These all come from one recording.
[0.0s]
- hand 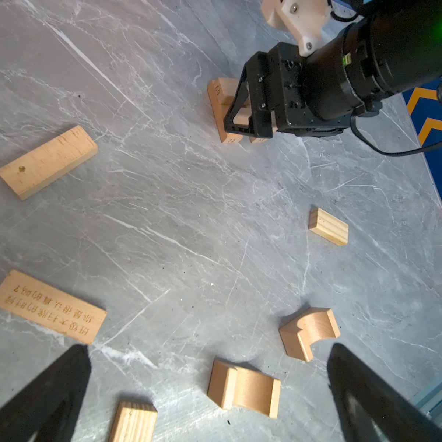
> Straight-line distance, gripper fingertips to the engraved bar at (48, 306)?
15.1 centimeters
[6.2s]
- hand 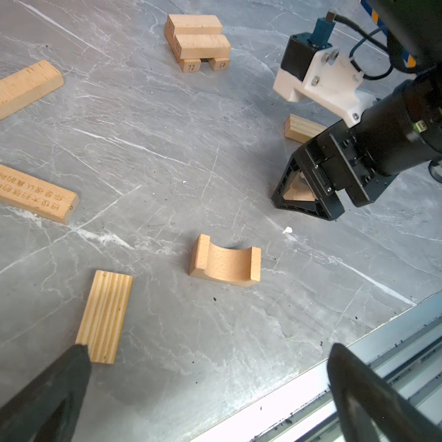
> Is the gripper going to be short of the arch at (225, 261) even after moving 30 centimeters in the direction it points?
No
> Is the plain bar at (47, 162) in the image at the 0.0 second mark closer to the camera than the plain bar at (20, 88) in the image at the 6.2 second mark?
Yes
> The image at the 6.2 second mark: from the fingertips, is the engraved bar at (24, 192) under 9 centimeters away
No
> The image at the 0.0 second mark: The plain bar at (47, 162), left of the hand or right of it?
Left
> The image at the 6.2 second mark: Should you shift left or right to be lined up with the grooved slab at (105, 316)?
Left
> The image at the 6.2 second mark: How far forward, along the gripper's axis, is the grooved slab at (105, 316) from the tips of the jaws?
7.6 centimeters
